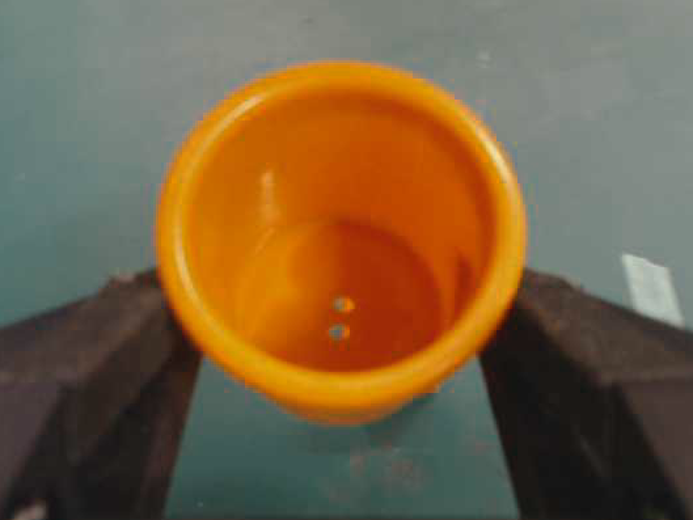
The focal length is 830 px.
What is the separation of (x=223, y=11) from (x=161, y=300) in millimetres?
215

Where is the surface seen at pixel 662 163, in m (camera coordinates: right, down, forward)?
(0.099, -0.030, 0.265)

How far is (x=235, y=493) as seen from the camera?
23.8cm

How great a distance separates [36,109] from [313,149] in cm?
19.4

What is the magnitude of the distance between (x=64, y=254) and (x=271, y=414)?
0.299ft

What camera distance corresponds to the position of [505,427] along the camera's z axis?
0.136 meters

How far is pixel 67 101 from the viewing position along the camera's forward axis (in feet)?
0.979

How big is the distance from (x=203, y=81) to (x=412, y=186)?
0.170m

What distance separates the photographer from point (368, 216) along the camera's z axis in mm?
157

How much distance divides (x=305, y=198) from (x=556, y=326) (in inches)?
2.42

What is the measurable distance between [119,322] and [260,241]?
0.179 feet

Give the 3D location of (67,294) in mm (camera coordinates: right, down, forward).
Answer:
(-91, 11, 270)

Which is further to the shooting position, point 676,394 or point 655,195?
point 655,195

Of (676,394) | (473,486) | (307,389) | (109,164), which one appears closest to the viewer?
(676,394)

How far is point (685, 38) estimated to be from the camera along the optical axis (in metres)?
0.280

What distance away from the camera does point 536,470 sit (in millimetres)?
121

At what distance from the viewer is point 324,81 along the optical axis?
0.417 feet

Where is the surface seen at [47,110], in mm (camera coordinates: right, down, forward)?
(-109, -54, 298)

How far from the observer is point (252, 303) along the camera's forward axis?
6.13 inches

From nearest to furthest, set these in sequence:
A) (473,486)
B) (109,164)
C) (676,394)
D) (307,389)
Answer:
(676,394), (307,389), (473,486), (109,164)

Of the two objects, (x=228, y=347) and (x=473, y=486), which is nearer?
(x=228, y=347)

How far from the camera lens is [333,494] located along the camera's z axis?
9.38 inches
